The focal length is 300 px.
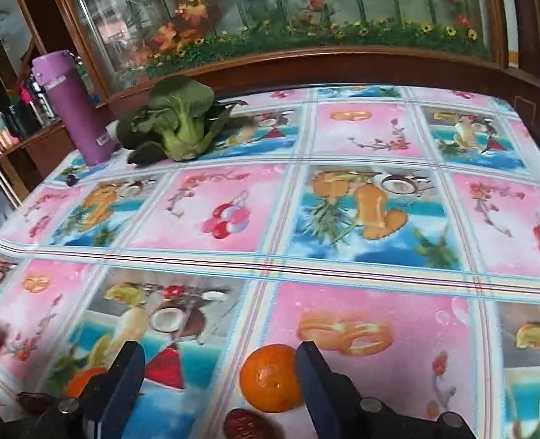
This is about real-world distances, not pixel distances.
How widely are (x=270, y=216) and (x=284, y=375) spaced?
0.464 feet

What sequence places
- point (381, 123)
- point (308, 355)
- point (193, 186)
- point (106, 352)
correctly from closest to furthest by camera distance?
point (308, 355), point (106, 352), point (193, 186), point (381, 123)

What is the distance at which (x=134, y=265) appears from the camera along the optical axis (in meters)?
0.222

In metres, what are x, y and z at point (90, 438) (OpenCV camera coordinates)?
(-0.046, 0.057, 0.052)

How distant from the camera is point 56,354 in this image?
0.162m

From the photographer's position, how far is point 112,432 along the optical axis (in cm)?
6.0

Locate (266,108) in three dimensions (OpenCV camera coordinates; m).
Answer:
(0.000, -0.165, 0.421)

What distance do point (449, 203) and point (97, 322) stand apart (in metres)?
0.298

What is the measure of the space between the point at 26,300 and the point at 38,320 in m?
0.045

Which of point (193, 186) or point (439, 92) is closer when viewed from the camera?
point (193, 186)

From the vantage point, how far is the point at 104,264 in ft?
0.755

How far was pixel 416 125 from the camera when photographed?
12.95 inches

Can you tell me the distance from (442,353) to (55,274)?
0.324 m

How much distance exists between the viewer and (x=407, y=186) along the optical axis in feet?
0.808

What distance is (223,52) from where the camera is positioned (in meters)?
1.106

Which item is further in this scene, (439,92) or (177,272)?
(439,92)

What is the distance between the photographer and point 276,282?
0.187m

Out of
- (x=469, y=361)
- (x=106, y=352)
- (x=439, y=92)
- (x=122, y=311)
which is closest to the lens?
(x=469, y=361)

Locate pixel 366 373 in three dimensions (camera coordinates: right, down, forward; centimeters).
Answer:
(5.2, 7.5, 13.2)

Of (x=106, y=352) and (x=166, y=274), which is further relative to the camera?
(x=166, y=274)

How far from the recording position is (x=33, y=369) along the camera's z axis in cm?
15.2

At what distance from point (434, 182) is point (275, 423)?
237mm

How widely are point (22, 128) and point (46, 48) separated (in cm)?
48.9
